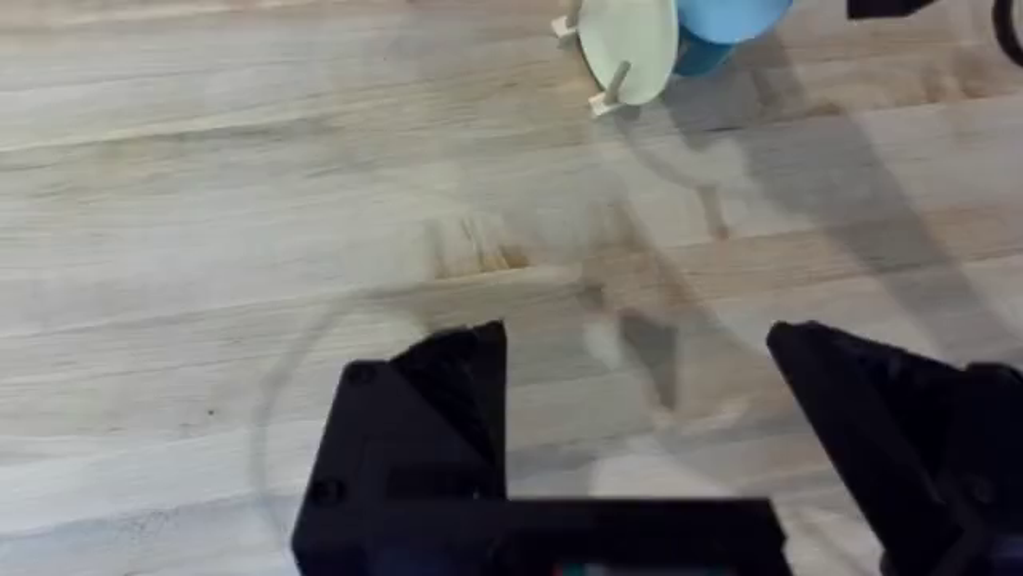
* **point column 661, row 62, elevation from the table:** 3.3 in
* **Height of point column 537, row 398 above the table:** 0.0 in
